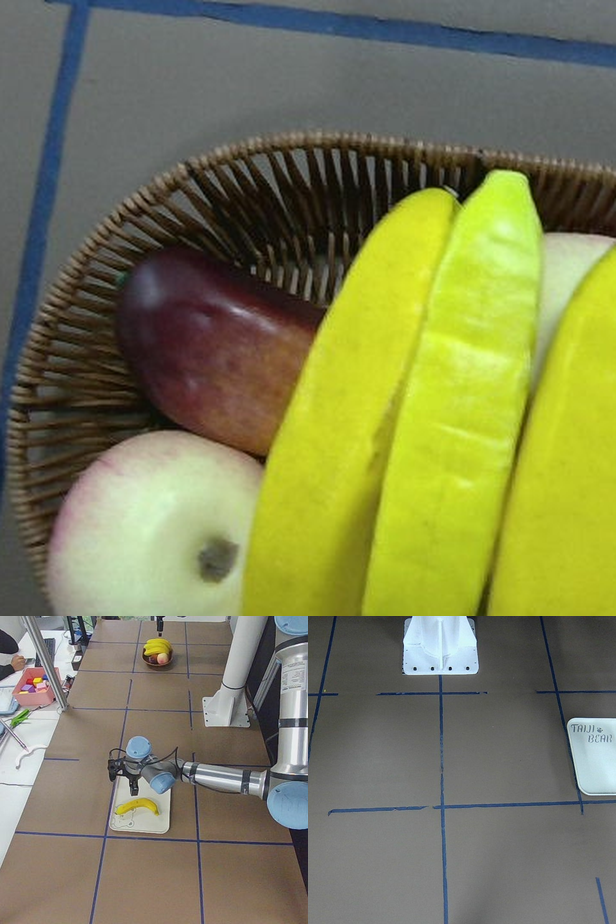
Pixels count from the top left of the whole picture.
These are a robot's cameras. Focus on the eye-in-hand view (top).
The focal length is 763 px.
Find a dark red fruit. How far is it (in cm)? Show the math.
Location: (215, 347)
Edges: (173, 421), (236, 268)
Size in pixels = √((236 - 173)² + (421 - 268)²) = 165 px
Actual size ≈ 5.9 cm
Depth = focal length × actual size / size in pixels = 763 × 5.9 / 165 = 27.3 cm
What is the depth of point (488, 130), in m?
0.322
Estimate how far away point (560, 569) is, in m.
0.197
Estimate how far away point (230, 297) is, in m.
0.270
